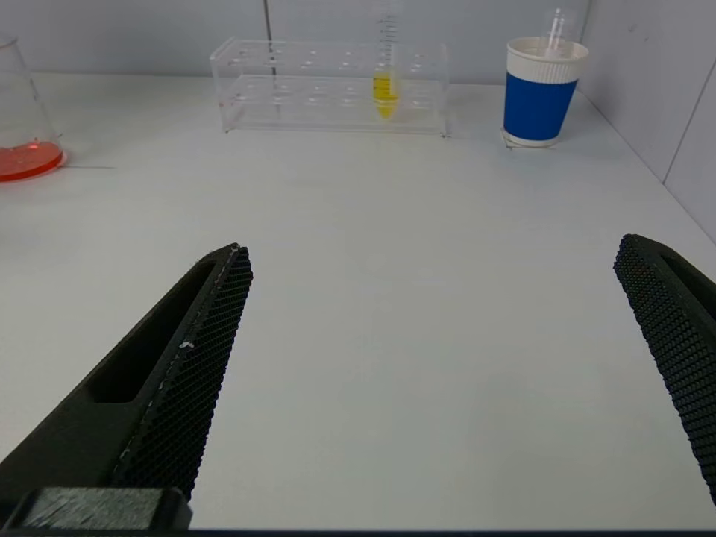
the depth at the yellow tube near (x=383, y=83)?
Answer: Looks like 49 centimetres.
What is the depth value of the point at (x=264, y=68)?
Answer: 66 centimetres or so.
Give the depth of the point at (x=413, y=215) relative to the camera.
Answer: The depth is 39 centimetres.
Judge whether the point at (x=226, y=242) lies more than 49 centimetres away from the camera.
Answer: no
